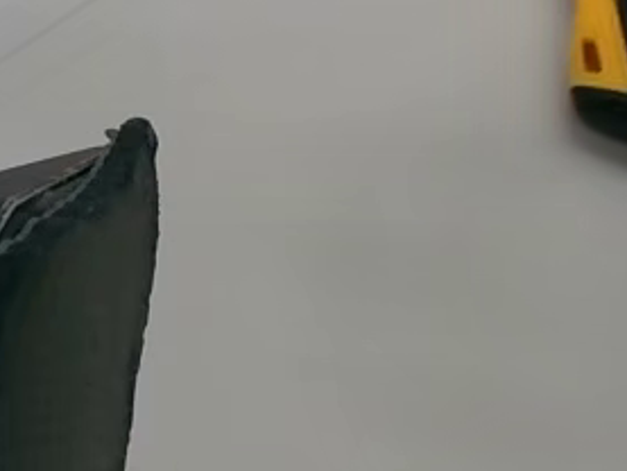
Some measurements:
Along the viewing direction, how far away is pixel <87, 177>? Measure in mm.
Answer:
~83 mm
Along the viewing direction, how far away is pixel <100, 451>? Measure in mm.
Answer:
~80 mm
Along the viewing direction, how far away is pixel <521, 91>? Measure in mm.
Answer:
~254 mm
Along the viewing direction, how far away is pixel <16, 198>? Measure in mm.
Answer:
~75 mm
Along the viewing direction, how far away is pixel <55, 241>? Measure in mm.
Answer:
~71 mm
